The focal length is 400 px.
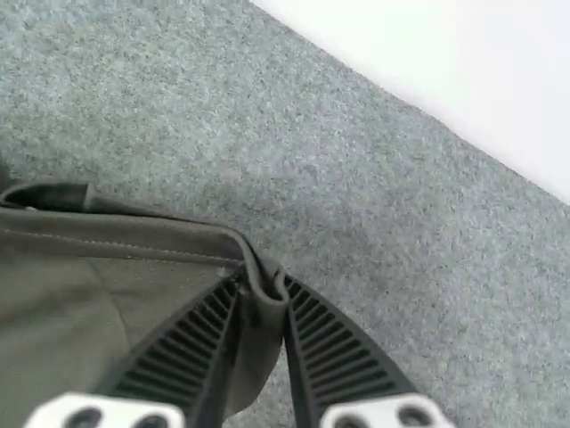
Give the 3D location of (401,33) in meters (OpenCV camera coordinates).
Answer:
(0.076, -0.127, 0.284)

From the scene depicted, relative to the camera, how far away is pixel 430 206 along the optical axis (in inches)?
12.62

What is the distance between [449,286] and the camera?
31.2cm

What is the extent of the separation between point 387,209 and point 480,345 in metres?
0.13

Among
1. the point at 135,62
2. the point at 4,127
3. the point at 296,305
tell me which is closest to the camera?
the point at 296,305

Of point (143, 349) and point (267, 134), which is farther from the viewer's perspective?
point (267, 134)

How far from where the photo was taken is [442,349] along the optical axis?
0.986 feet

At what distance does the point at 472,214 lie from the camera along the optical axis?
13.05 inches

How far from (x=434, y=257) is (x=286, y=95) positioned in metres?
0.17

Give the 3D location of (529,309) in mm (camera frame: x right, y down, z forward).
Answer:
(193, 78, 331)

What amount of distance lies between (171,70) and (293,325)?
0.752 feet

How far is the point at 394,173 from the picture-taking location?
1.038ft

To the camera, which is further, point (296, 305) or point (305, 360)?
point (296, 305)

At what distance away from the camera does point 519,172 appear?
1.154 feet

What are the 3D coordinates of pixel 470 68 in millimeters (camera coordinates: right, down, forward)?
(125, -104, 286)

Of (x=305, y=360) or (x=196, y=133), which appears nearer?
(x=305, y=360)

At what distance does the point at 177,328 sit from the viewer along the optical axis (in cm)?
9.8

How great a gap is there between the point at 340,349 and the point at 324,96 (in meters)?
0.25

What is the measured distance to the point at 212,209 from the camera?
26.8cm

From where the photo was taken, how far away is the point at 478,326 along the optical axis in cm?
31.4

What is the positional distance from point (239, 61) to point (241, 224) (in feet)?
0.39

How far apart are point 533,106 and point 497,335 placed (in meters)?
0.18

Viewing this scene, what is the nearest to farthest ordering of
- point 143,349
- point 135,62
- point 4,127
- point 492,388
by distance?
point 143,349 < point 4,127 < point 135,62 < point 492,388
